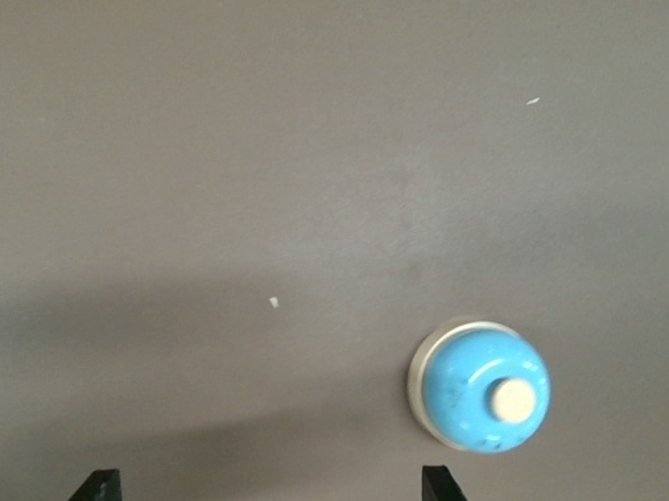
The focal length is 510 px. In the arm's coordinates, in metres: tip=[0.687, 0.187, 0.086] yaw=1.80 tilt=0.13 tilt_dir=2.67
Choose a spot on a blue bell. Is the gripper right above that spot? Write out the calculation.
Blue bell: pixel (482, 388)
Going straight down, the gripper lands at: (267, 407)
Error right in the picture ≈ 0.095 m
Error up in the picture ≈ 0.014 m
Picture right, in the arm's axes = (cos(yaw), sin(yaw)) = (cos(1.80), sin(1.80)) = (-0.227, 0.974)
Picture up, in the arm's axes = (-sin(yaw), cos(yaw)) = (-0.974, -0.227)
Move = error right × picture right + error up × picture up = 0.095 × (-0.227, 0.974) + 0.014 × (-0.974, -0.227) = (-0.035, 0.089) m
Target = tip + move = (0.687, 0.187) + (-0.035, 0.089) = (0.652, 0.276) m
Distance to move = √((-0.035)² + 0.089²) = 0.096 m
Lined up (within 0.02 m)? 0.096 ≥ 0.02, so no
